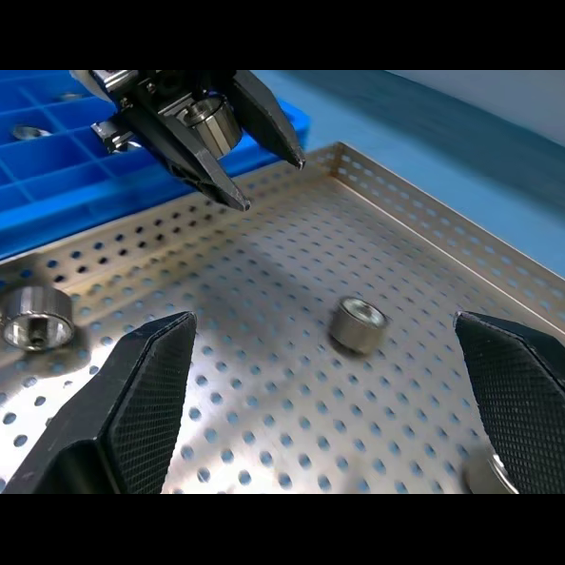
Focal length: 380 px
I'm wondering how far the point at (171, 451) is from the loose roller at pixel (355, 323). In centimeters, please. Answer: It comes to 17.9 cm.
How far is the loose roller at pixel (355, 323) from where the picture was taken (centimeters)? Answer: It's roughly 24.4 cm from the lens.
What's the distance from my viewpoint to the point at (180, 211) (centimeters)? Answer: About 30.1 cm.
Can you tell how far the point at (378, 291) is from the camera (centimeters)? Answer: 30.8 cm or so.
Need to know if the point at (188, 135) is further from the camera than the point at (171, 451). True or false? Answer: True.
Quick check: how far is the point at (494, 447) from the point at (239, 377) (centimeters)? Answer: Close to 17.3 cm.
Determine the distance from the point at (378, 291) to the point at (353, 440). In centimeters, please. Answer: About 12.8 cm apart.
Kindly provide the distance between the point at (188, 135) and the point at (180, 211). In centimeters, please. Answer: That's roughly 12.6 cm.
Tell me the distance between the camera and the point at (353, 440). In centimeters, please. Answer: Looks like 22.0 cm.
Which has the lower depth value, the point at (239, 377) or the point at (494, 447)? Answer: That's the point at (494, 447).
